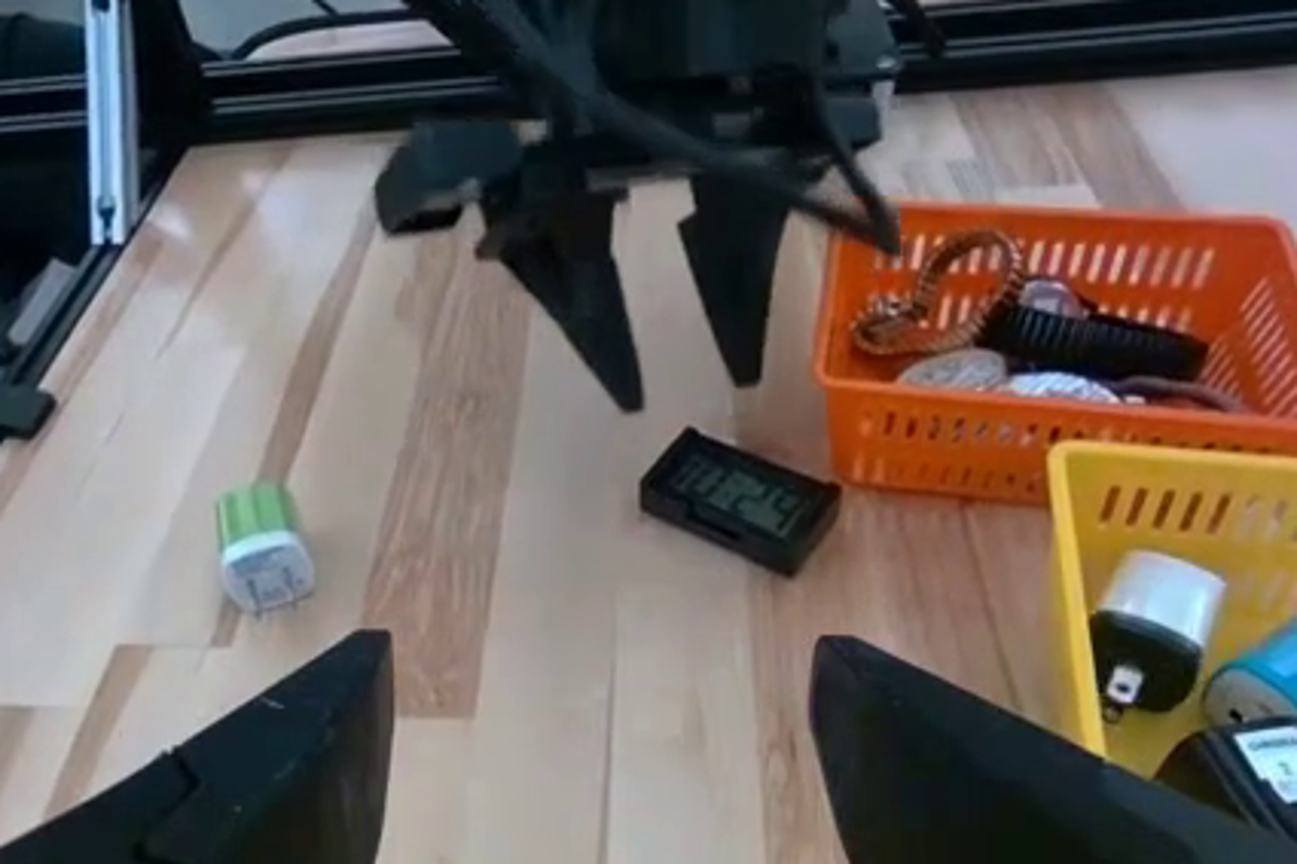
Give me the longest visible dimension of the small black clock @ (715, 490).
=> 6.4 cm.
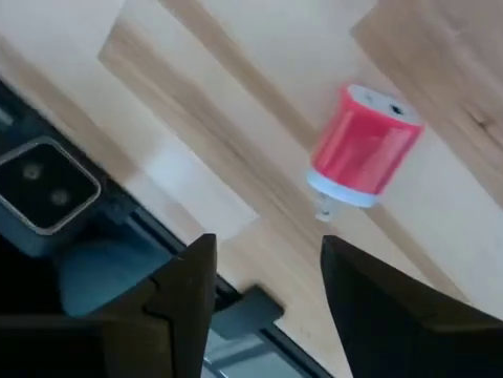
Give me the longest visible dimension of the pink charger @ (373, 131).
=> 4.0 cm.
